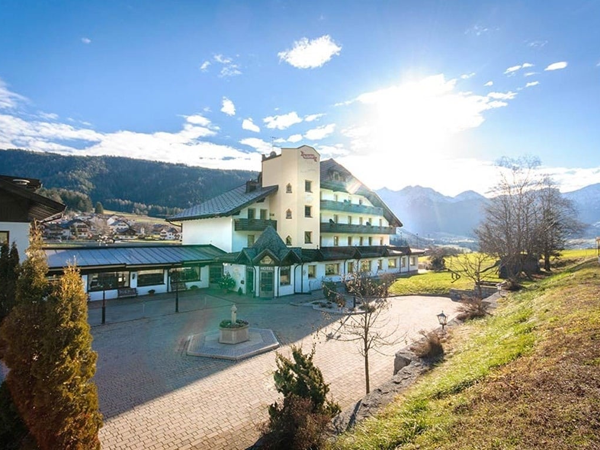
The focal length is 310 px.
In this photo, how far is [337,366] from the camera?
41.0 ft

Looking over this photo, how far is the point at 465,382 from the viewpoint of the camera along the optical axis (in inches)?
290

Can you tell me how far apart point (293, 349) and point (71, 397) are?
4.74 m

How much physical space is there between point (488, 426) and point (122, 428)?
8.83 m

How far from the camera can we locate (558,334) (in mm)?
8040

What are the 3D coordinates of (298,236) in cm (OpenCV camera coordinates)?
(-18, 127, 3316)

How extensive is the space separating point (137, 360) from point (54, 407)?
29.4ft

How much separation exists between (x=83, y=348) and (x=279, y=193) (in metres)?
29.7

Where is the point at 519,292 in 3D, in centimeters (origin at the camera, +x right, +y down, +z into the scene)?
(1528, 470, 2116)

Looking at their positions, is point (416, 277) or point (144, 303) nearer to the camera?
point (144, 303)

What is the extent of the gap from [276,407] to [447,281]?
30263 millimetres

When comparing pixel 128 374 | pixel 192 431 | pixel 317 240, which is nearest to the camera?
pixel 192 431

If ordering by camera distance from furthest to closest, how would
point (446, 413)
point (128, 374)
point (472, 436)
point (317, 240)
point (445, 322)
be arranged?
1. point (317, 240)
2. point (445, 322)
3. point (128, 374)
4. point (446, 413)
5. point (472, 436)

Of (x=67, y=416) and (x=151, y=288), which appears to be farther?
(x=151, y=288)

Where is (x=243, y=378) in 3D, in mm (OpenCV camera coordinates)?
(-2116, 5716, 11435)

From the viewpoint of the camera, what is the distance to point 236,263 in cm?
2853

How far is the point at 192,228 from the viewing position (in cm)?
3721

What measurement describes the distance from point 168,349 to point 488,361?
509 inches

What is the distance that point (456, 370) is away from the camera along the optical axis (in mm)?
8598

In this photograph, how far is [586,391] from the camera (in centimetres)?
513

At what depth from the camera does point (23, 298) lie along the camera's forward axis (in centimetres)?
534

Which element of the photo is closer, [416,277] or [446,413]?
[446,413]

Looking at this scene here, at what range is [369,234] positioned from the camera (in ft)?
143
